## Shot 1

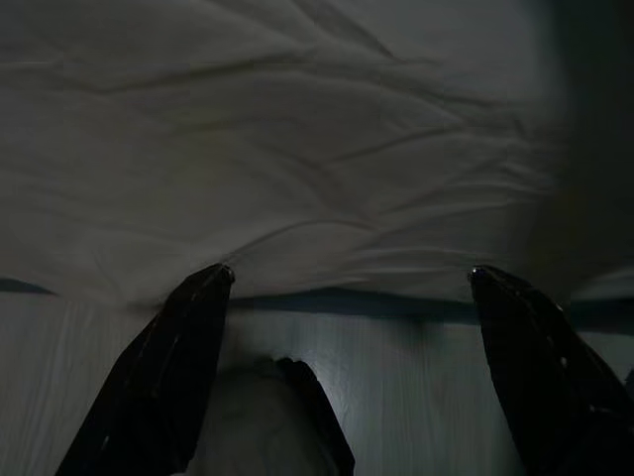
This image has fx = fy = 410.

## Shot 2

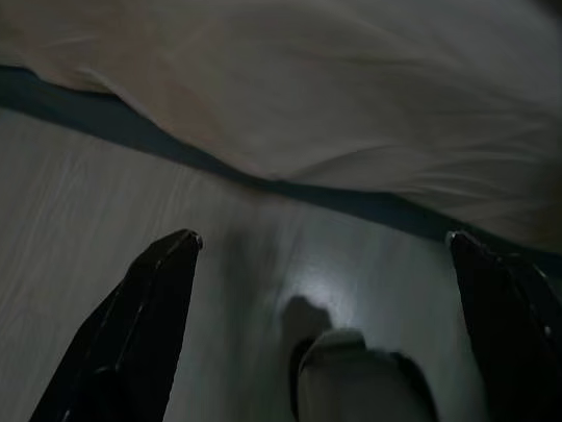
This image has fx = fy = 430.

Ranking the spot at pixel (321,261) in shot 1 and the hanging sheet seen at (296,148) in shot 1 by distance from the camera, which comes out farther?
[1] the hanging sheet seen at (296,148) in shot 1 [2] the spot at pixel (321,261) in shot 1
2
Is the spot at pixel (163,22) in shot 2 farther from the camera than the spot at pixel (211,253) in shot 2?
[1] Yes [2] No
2
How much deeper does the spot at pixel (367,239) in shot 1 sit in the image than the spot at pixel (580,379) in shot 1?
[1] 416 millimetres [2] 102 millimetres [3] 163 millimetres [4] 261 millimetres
3
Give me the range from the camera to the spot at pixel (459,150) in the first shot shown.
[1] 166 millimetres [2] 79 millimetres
1
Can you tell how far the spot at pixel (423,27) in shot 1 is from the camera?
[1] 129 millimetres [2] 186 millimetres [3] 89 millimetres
1
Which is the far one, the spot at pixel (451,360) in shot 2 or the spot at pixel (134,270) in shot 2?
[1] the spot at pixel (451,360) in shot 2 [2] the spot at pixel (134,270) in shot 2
1
